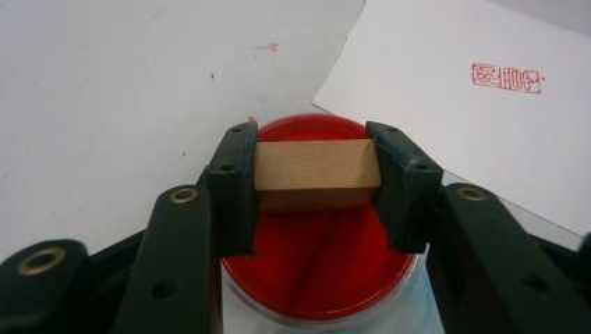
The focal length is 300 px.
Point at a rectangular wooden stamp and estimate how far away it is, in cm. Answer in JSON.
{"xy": [315, 173], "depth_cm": 8.4}
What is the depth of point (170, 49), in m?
0.156
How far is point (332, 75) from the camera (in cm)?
14.9
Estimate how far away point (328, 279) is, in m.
0.103
